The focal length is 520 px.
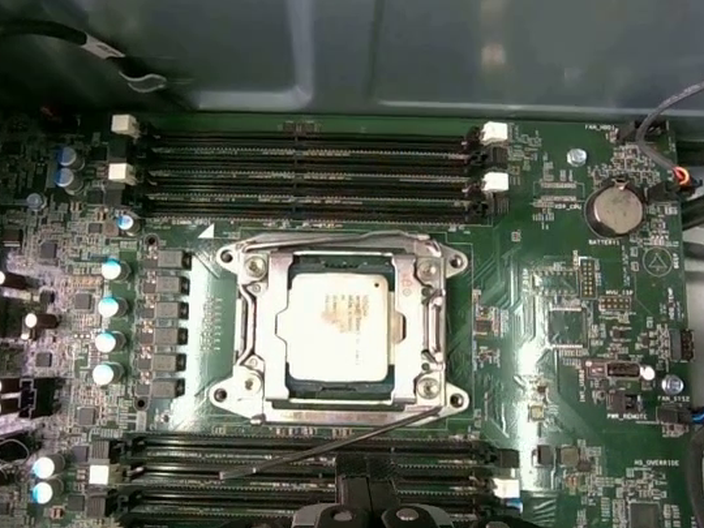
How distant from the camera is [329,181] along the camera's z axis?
8.38 inches

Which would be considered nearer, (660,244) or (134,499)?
(134,499)

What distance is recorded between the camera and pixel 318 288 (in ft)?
0.665

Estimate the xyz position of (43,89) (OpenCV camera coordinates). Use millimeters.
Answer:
(-122, -69, 200)

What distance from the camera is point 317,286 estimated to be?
0.203m

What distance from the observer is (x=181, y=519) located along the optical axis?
0.622ft

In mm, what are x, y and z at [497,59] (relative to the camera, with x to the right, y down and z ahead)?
(51, -72, 183)

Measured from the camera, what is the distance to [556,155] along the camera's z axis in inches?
8.78

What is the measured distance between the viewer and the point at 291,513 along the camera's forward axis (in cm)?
19.3

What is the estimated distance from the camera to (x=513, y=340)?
210 mm

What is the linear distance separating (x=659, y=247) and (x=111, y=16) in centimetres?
22.6

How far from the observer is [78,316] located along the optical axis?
0.205 metres

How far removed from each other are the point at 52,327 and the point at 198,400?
0.220 ft

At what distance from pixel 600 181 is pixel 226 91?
16.2 cm

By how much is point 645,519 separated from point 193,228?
0.215 m

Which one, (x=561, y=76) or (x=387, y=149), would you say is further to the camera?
(x=387, y=149)
